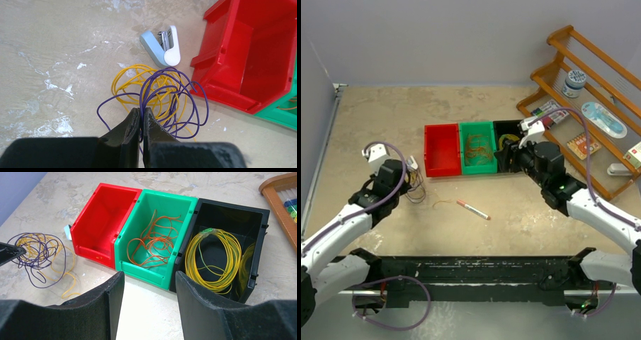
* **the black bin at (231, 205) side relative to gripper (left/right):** Right.
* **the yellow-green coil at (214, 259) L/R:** Right.
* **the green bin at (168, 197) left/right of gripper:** Right.
